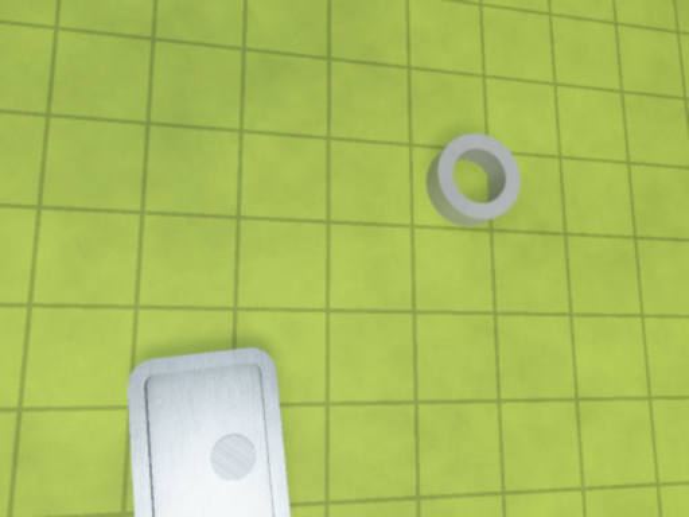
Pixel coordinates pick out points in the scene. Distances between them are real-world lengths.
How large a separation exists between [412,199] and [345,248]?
1.97 inches

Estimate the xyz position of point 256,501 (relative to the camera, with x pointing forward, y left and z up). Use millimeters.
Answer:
(278, 43, -120)

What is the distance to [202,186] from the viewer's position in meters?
0.302

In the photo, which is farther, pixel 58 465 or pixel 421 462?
pixel 421 462

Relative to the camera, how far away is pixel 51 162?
28.7 cm

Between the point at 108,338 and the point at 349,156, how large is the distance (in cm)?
16.0

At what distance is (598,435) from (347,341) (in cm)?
15.7

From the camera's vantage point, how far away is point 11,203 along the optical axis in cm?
28.0

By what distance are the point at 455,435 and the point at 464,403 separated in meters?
0.018

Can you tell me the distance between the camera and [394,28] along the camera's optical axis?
34.3cm

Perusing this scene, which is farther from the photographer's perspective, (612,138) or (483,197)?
(612,138)

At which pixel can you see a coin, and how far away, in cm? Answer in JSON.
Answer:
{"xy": [233, 457], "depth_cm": 27.7}

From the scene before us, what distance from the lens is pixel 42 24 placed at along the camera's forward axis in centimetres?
29.8

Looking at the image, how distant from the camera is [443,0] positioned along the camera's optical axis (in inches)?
13.92

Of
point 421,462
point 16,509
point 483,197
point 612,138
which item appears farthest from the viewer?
point 612,138

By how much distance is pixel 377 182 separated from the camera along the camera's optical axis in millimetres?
323

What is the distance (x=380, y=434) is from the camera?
0.982ft

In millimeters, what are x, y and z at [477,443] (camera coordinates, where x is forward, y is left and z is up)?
(310, -73, -102)

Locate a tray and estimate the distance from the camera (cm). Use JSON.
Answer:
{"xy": [190, 428], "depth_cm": 27.7}
